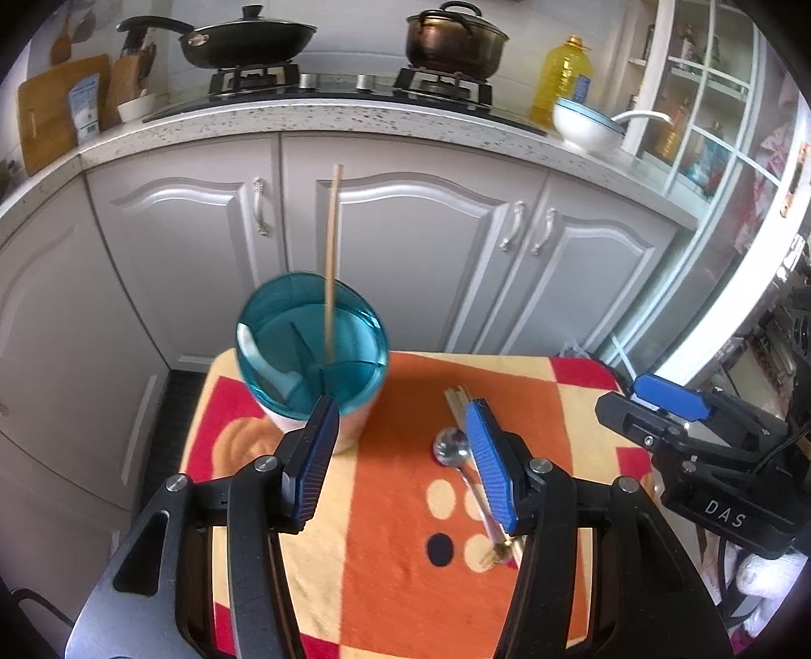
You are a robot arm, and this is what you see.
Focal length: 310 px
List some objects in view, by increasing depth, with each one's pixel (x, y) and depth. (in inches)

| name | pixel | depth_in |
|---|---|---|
| teal plastic cup | [280, 341] | 10.2 |
| metal spoon | [450, 447] | 11.7 |
| wooden chopstick | [457, 398] | 14.0 |
| white bowl | [579, 131] | 16.0 |
| black gas stove | [459, 94] | 21.5 |

